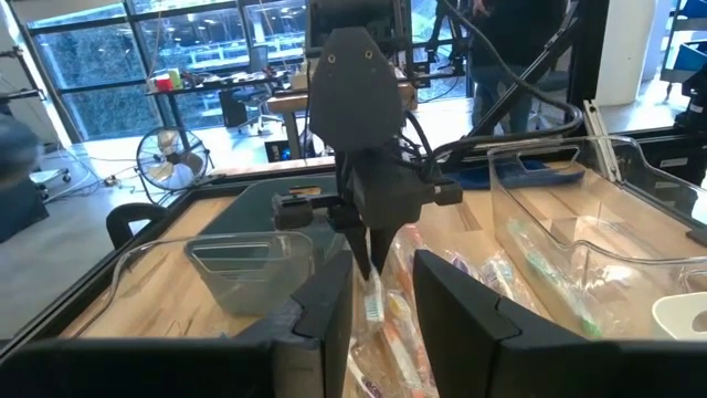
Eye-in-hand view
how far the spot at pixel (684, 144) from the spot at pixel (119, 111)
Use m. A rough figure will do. Around 5.14 m
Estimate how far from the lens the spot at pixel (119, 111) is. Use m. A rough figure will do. Around 4.30 m
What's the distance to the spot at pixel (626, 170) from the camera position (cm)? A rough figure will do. Around 52 cm
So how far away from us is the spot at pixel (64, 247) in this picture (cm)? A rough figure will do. Around 253 cm
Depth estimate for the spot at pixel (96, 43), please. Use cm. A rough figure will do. Around 405 cm
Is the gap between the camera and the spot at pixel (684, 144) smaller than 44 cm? No
